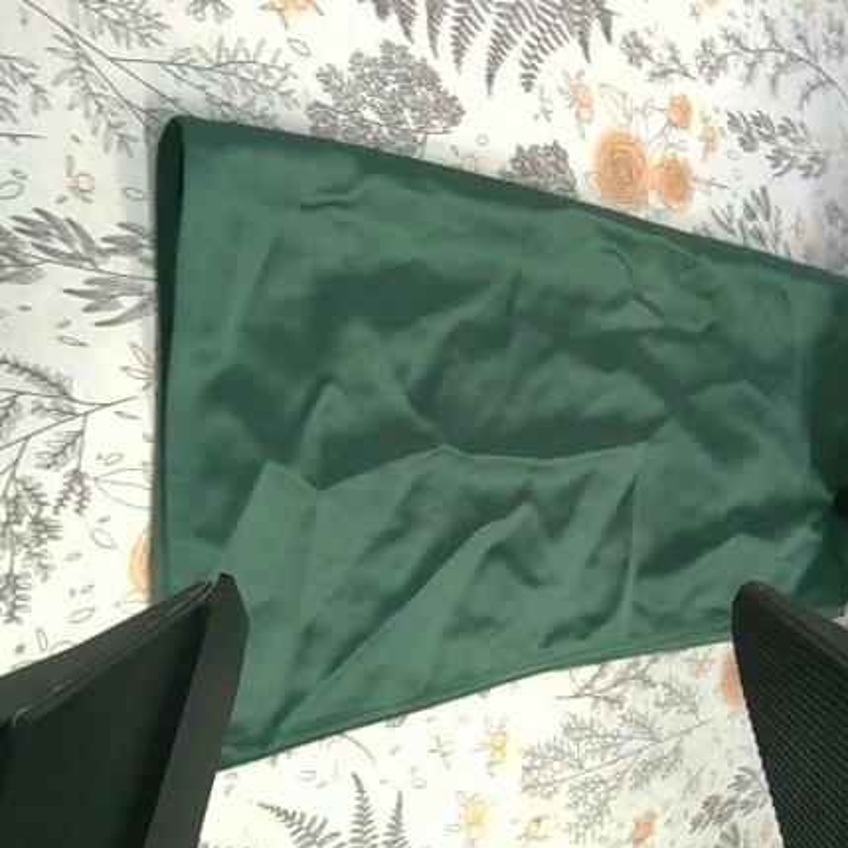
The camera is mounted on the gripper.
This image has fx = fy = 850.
The camera's distance to the dark green satin-like cloth napkin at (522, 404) comes out to 16.2 in.
The lateral offset of the dark green satin-like cloth napkin from the gripper fingertips is 0.6 in to the right.
